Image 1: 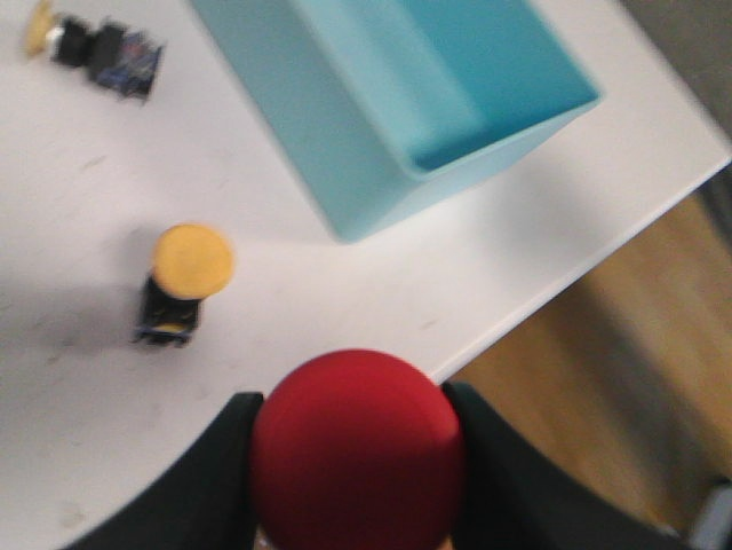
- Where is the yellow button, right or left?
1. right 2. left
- 2. left
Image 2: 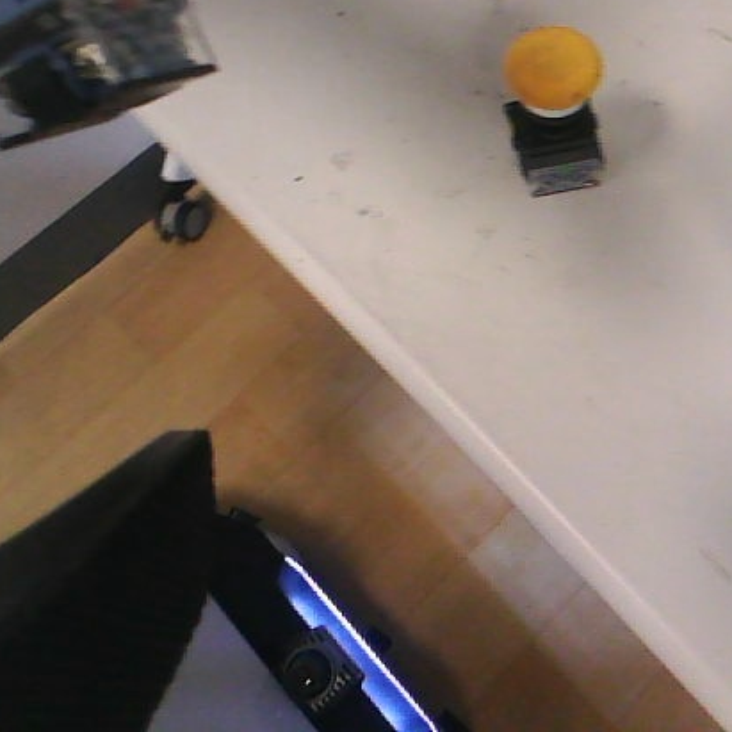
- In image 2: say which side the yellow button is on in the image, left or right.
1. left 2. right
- 2. right
